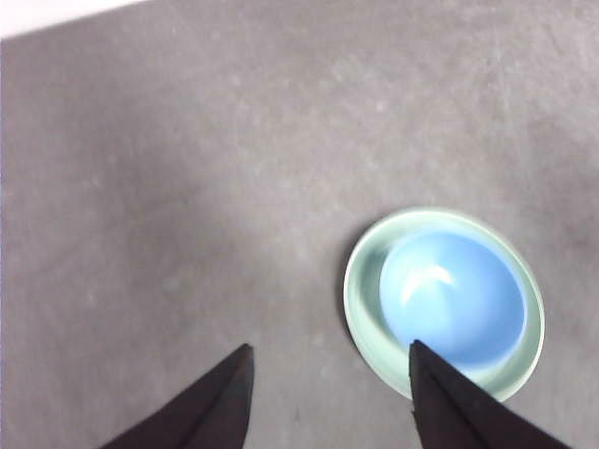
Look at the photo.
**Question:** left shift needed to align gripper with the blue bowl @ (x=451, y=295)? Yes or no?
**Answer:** no

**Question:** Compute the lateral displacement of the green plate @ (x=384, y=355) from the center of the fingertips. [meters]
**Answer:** 0.047 right

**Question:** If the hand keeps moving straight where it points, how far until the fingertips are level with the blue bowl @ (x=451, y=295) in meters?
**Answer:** 0.317

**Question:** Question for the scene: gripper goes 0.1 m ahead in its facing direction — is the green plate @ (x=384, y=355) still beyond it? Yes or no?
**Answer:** yes

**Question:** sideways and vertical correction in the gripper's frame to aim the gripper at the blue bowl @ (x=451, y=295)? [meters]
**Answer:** 0.119 right, 0.142 down

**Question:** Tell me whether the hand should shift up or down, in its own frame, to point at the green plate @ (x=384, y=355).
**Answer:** down

